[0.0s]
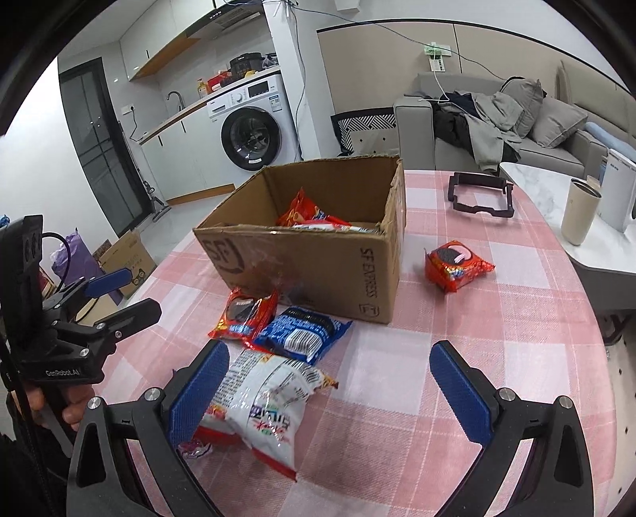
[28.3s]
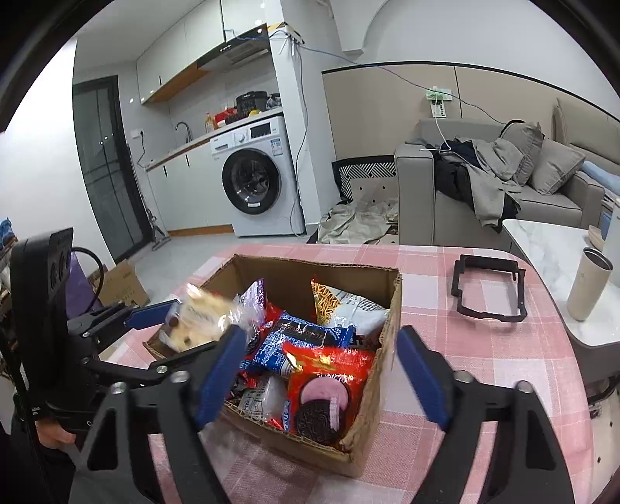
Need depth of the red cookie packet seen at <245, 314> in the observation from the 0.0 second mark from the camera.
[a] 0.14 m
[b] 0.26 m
[b]

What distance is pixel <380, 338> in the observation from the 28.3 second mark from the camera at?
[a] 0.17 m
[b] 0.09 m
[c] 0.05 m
[a]

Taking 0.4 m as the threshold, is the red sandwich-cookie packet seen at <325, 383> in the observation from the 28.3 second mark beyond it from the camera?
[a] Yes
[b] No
[b]

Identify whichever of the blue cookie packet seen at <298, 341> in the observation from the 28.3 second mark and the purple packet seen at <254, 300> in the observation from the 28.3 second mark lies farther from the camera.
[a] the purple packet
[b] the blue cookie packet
[a]

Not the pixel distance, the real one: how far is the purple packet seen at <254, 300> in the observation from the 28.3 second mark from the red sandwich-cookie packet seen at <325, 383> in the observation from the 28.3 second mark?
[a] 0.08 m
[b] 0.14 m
[b]

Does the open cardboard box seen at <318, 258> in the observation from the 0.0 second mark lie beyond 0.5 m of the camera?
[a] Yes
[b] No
[b]

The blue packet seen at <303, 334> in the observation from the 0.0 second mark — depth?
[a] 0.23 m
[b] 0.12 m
[a]

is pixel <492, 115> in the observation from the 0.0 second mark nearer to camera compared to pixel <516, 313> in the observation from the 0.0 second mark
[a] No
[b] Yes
[a]

